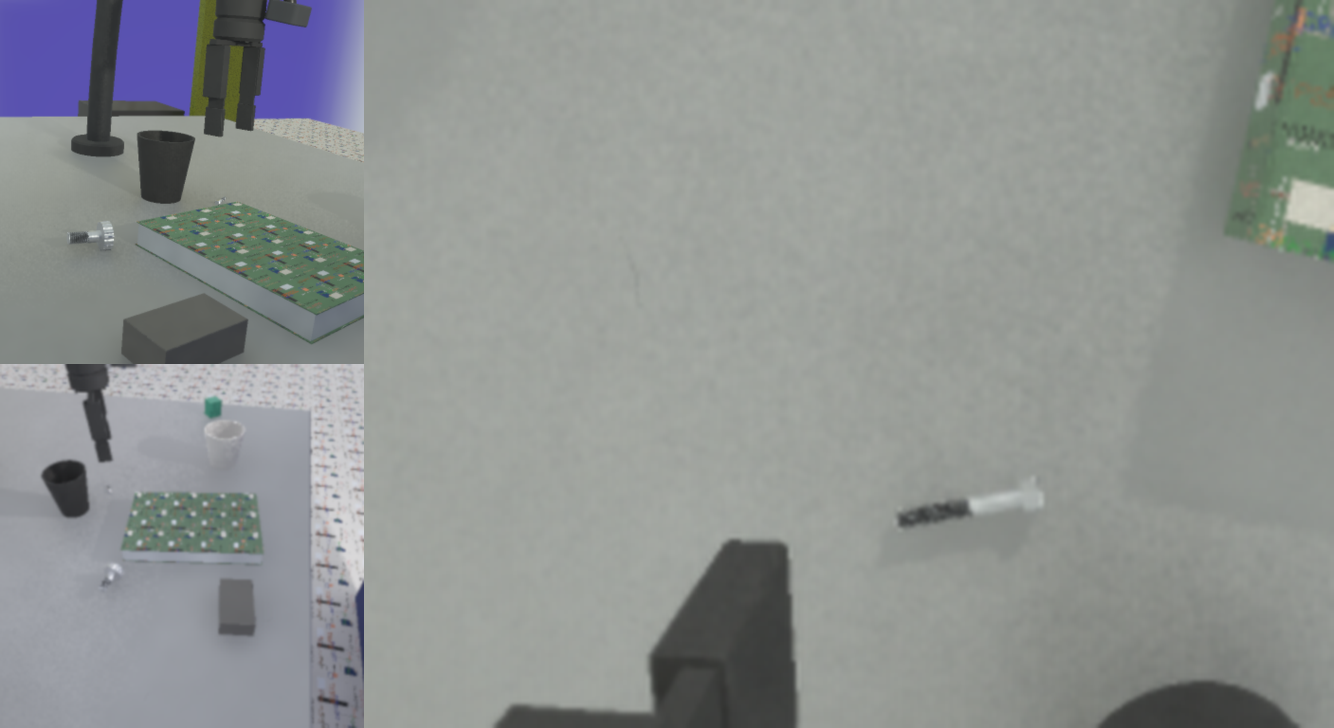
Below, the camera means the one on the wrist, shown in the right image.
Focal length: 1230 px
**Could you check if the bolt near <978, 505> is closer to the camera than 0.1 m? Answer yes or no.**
No.

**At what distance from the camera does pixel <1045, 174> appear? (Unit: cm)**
22.5 cm.

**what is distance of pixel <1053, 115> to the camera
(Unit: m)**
0.223 m.

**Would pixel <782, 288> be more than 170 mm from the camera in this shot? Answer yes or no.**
Yes.

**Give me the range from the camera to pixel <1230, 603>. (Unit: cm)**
23.2 cm.

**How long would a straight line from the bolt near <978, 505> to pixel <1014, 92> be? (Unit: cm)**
7.8 cm.

